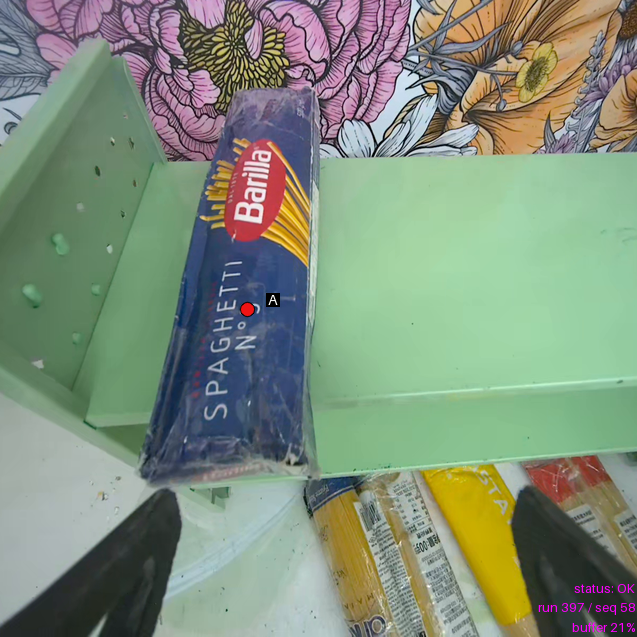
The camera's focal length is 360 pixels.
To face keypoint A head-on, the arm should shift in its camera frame up.
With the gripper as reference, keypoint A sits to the left.
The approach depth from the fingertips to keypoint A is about 3 inches.
